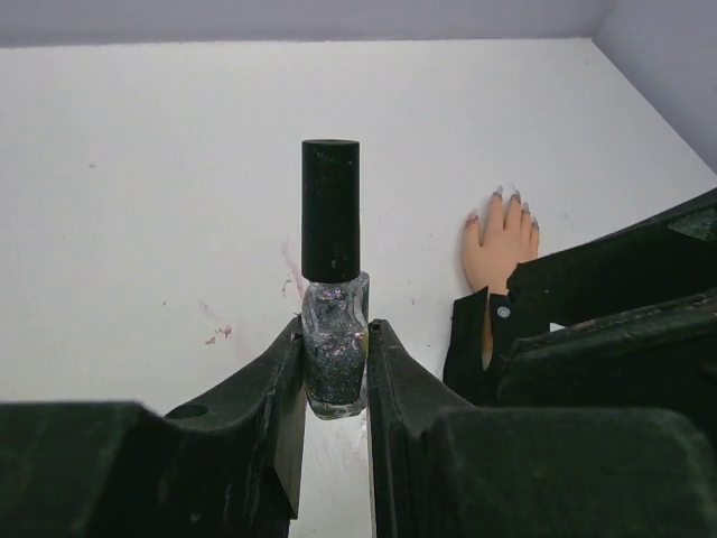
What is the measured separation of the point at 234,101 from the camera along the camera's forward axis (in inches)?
21.53

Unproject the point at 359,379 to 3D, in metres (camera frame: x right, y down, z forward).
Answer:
(-0.001, 0.028, 0.115)

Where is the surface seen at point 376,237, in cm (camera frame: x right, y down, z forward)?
(1.7, -4.1, 48.6)

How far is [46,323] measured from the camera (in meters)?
0.365

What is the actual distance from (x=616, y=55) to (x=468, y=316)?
2.377 ft

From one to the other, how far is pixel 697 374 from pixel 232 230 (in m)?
0.424

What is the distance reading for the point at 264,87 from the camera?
57.1 centimetres

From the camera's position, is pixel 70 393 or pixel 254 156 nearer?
pixel 70 393

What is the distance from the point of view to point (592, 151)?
0.657 meters

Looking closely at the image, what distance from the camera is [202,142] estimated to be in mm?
501

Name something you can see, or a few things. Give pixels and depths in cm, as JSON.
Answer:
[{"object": "small bottle", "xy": [334, 335], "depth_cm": 10.9}, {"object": "greyish-purple nails", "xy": [517, 197], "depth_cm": 54.3}]

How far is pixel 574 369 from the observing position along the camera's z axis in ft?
0.292

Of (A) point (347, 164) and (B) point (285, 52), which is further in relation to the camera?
(B) point (285, 52)

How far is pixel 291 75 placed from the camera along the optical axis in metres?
0.597

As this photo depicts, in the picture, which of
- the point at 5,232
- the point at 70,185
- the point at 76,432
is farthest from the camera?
the point at 70,185

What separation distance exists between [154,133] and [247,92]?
0.134 metres

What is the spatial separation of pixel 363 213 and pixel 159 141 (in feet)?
0.795

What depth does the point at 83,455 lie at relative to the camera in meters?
0.030
